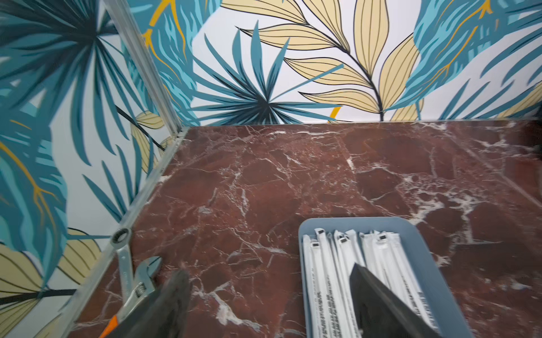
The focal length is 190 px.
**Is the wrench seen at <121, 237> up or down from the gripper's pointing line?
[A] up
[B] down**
B

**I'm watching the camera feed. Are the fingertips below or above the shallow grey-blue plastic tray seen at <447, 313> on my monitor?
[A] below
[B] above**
B

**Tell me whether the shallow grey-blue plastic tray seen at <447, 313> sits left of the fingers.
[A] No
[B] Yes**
A

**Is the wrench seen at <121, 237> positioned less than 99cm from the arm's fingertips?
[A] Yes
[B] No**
A

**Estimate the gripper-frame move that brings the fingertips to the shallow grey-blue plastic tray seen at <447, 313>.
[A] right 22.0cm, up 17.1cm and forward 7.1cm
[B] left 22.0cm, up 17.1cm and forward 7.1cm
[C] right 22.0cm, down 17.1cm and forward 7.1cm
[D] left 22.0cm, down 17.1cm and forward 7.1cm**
C

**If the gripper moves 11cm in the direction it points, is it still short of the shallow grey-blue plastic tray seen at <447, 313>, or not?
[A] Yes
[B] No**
B

